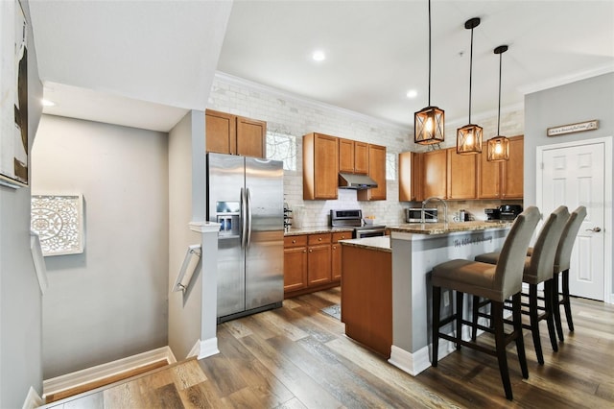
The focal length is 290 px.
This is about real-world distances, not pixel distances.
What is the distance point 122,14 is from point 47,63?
618 millimetres

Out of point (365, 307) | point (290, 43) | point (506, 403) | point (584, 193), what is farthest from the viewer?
point (584, 193)

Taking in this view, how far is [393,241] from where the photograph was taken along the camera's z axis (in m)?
2.29

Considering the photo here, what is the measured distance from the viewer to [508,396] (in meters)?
1.87

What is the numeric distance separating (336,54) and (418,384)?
11.1 ft

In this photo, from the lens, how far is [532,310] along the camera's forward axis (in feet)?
7.48

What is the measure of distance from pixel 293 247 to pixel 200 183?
1.77 metres

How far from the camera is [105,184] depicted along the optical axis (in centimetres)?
294

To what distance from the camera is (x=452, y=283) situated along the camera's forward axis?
7.04 ft

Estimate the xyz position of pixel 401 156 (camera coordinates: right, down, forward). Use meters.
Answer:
(2.07, -1.04, 6.30)

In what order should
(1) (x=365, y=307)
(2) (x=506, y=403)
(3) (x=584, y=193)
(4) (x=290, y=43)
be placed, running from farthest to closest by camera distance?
(3) (x=584, y=193)
(4) (x=290, y=43)
(1) (x=365, y=307)
(2) (x=506, y=403)

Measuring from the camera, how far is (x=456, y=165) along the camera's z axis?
220 inches

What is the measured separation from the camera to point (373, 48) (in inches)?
129

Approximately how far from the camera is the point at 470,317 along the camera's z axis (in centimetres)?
283

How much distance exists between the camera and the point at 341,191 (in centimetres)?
537

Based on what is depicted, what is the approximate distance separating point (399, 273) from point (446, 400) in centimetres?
85

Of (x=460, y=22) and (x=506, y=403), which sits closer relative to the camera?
(x=506, y=403)

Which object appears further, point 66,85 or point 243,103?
point 243,103

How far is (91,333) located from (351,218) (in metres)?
3.95

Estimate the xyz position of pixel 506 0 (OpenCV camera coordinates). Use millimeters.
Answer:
(1744, -1786, 2516)

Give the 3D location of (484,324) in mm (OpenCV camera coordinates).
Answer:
(1840, 1241, 2984)

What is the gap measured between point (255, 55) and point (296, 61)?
51cm

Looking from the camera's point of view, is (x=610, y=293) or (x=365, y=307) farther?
(x=610, y=293)
